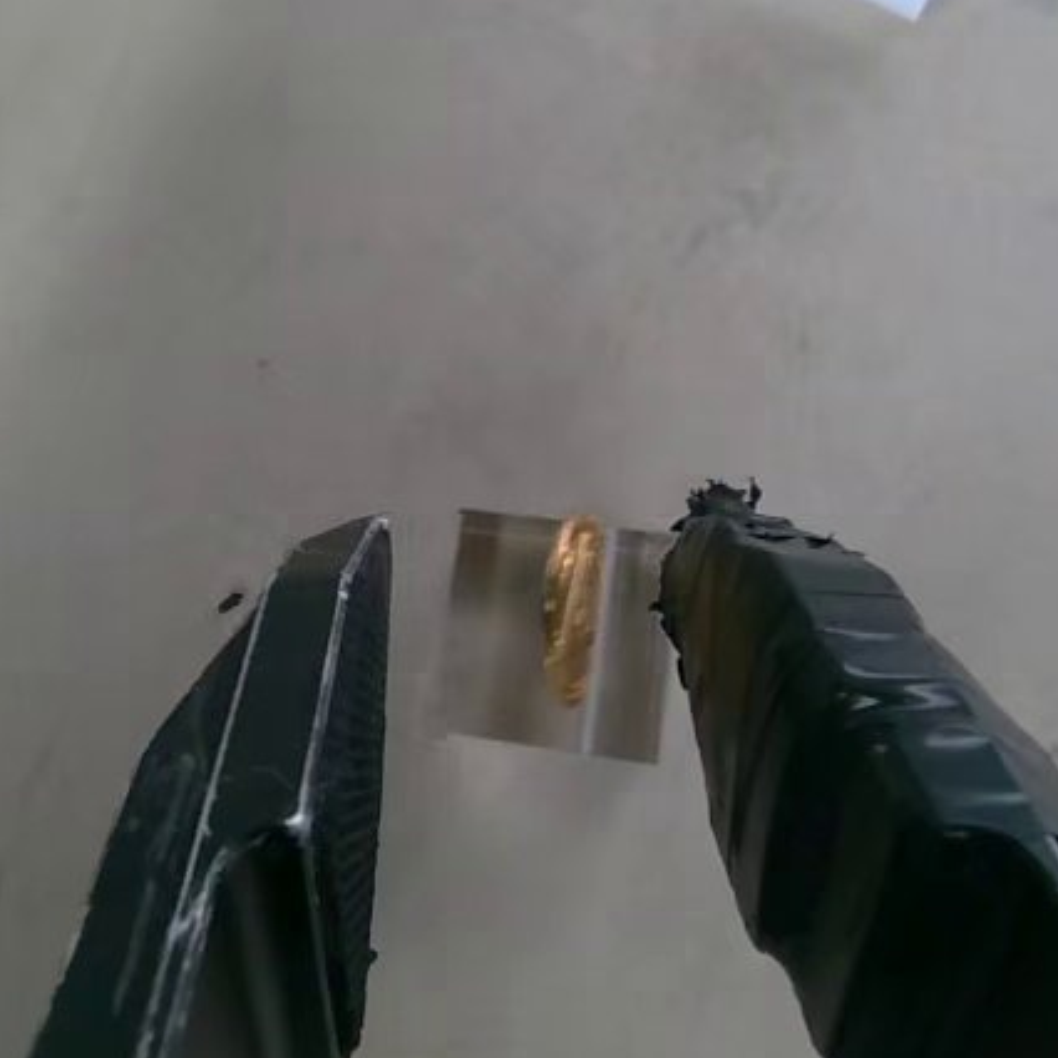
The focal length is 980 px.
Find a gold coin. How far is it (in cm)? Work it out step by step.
Position in the image: (572, 599)
Opposite edges: (563, 701), (577, 515)
Size in the image = √((577 − 563)² + (701 − 515)²) = 187 px
True size ≈ 2.5 cm
Distance from the camera = focal length × true size / size in the image = 980 × 2.5 / 187 = 13.1 cm
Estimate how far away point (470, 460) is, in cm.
14.5
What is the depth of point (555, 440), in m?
0.145
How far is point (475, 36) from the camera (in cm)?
17.5
